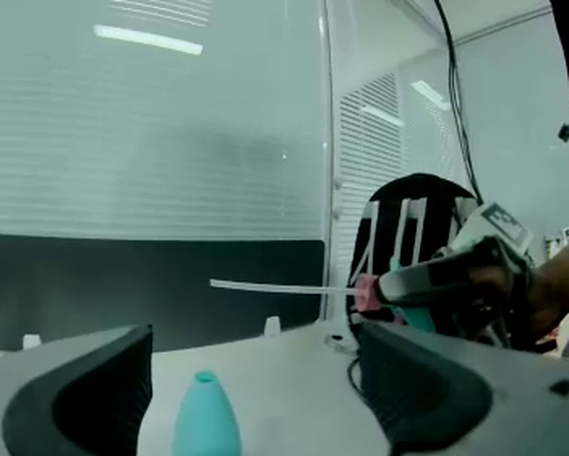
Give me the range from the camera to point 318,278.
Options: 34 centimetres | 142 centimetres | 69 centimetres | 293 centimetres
69 centimetres
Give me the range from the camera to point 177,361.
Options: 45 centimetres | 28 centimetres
45 centimetres
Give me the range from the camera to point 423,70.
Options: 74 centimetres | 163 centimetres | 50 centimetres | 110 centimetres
110 centimetres
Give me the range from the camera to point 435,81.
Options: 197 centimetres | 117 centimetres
117 centimetres
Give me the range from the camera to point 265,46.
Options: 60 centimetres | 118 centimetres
60 centimetres
